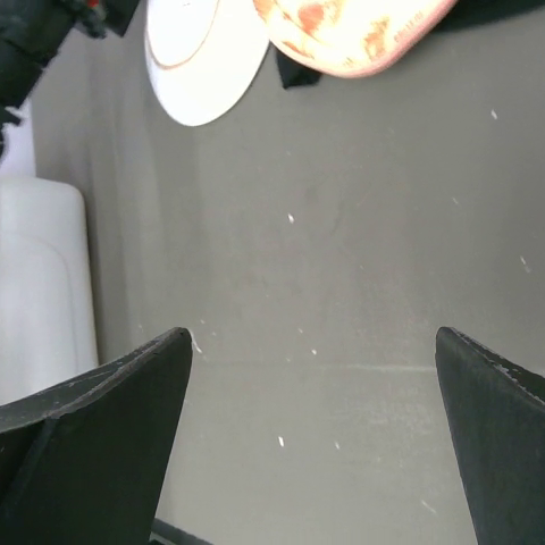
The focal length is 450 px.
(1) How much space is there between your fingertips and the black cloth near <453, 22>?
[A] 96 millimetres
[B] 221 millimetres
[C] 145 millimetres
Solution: [B] 221 millimetres
